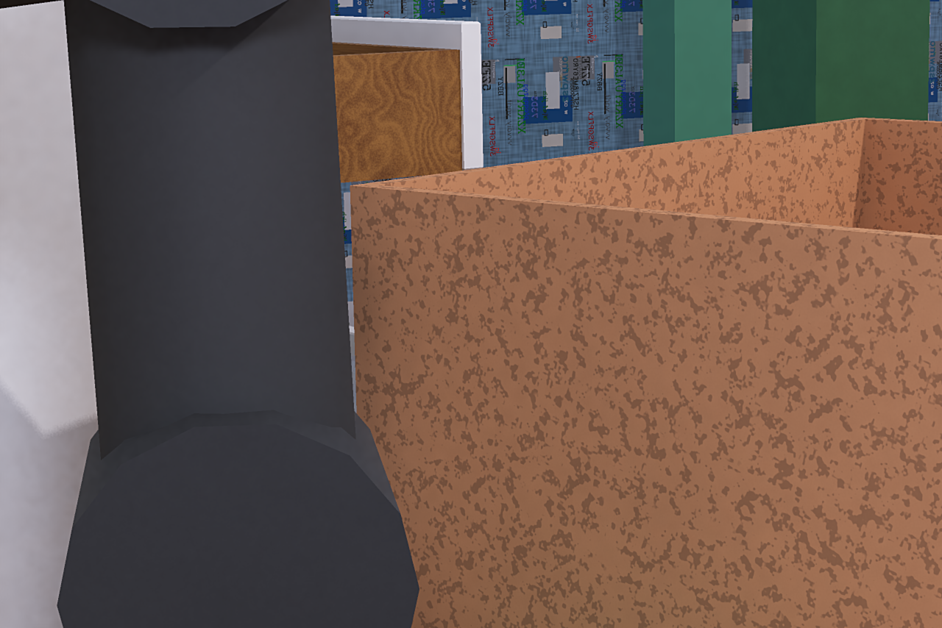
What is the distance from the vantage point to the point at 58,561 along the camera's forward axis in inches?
40.63

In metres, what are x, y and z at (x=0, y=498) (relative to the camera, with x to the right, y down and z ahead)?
(-0.220, 0.086, 1.012)

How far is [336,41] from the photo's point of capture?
125.1cm

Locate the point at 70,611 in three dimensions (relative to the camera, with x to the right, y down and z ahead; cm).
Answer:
(-11.9, 8.8, 64.1)

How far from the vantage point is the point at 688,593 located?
836 millimetres

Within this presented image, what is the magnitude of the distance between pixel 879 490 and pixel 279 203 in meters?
0.254

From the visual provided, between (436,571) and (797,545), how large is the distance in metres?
0.191

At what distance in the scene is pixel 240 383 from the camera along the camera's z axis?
65.4 cm

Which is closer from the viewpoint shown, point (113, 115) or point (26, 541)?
point (113, 115)

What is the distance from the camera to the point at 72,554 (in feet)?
2.093

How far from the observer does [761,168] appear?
3.746 ft

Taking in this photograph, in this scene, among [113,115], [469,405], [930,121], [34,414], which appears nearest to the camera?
[113,115]

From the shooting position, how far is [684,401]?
825mm

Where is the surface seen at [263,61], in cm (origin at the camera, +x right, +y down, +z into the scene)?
(-6.2, -7.5, 64.1)

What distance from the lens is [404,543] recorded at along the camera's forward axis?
0.650 meters

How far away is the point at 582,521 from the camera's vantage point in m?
0.869

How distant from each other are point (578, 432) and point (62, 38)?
0.319m

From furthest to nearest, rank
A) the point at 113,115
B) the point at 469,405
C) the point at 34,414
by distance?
the point at 34,414 → the point at 469,405 → the point at 113,115

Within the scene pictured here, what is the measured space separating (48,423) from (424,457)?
20.2cm

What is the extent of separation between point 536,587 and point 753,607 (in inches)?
4.34

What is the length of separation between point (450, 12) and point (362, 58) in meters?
3.079

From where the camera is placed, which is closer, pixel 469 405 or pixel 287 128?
pixel 287 128

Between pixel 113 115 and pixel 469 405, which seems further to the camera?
pixel 469 405
